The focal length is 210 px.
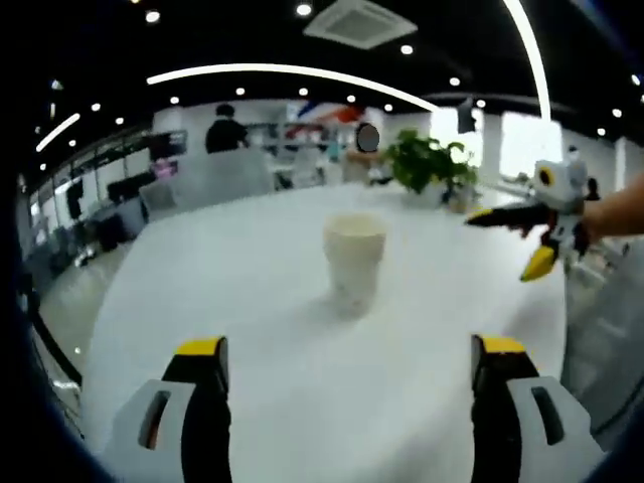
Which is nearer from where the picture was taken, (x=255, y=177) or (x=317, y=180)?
(x=255, y=177)

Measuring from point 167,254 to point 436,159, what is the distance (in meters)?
0.89

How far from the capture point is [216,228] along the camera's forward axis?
57.6 centimetres

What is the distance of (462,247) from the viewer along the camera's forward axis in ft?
1.51

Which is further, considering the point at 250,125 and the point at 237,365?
the point at 250,125

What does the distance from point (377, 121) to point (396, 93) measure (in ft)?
6.38

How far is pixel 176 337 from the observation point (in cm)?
20.1

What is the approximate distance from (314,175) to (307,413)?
9.912ft

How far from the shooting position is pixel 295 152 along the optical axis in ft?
16.32

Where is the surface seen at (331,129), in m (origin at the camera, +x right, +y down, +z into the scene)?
(-0.345, -3.267, 5.301)

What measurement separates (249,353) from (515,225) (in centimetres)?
38.7

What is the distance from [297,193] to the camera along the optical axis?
1001 millimetres

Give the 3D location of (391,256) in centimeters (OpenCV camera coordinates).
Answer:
(9.6, 1.7, 42.1)

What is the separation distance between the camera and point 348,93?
200.42 inches

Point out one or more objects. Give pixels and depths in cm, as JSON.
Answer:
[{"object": "potted green plant", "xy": [433, 166], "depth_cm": 68.9}, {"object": "cream paper cup", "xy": [352, 257], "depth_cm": 22.4}, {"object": "white table", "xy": [251, 262], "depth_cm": 39.3}]

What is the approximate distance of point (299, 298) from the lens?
11.83 inches

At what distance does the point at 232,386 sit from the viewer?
0.16 m

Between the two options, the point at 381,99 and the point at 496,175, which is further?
the point at 381,99
